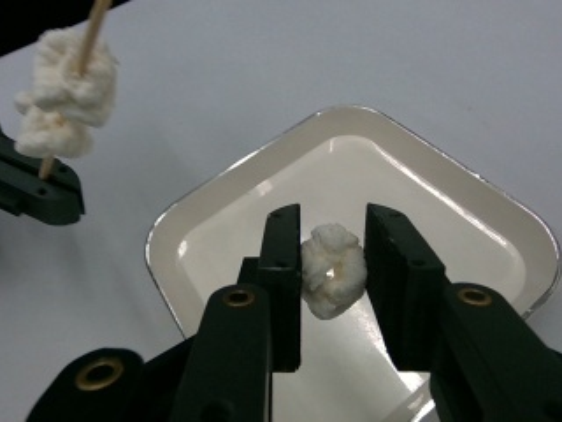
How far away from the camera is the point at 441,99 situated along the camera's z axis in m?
0.237

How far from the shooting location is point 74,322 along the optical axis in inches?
7.92

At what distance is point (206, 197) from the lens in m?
0.215

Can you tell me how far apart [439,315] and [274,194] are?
0.157 meters

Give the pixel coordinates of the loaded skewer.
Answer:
[93,27]

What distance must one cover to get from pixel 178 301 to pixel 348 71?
0.648 feet

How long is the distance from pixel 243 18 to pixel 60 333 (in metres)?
0.302

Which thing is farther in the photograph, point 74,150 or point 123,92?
point 123,92

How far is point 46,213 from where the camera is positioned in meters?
0.164

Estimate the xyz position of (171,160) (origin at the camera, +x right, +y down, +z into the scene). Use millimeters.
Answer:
(-73, -34, 260)

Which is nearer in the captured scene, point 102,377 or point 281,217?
point 102,377

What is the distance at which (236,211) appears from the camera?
218 mm

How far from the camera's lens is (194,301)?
19.0 centimetres

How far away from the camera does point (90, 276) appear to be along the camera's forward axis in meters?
0.217

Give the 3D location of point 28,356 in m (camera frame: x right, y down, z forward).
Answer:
(-0.125, 0.072, 0.196)

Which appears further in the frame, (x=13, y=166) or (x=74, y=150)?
(x=13, y=166)

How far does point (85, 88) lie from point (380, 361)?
146mm

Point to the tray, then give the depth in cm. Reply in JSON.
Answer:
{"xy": [422, 183], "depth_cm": 20.0}

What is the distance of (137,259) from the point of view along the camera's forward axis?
0.217 metres
